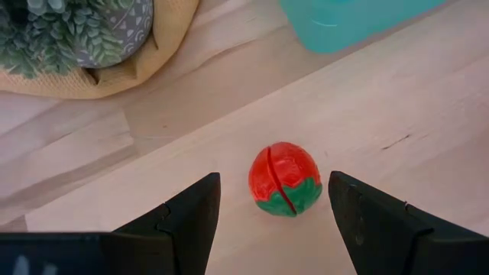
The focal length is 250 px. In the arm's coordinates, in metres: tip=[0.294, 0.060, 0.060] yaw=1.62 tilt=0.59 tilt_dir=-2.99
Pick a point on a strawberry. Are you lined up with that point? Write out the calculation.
Strawberry: pixel (284, 178)
Where the gripper would land: (268, 186)
Offset right in the picture ≈ 0.009 m
Offset up in the picture ≈ 0.005 m
Picture right, in the arm's axes = (cos(yaw), sin(yaw)) = (cos(1.62), sin(1.62)) = (-0.049, 0.999)
Picture up, in the arm's axes = (-sin(yaw), cos(yaw)) = (-0.999, -0.049)
Move = offset right · picture right + offset up · picture up = 0.009 · (-0.049, 0.999) + 0.005 · (-0.999, -0.049) = (-0.005, 0.009) m
New position = tip + move = (0.294, 0.060) + (-0.005, 0.009) = (0.289, 0.069) m
Length of the move = √((-0.005)² + 0.009²) = 0.010 m
Lined up (within 0.02 m)? 0.010 < 0.02, so yes
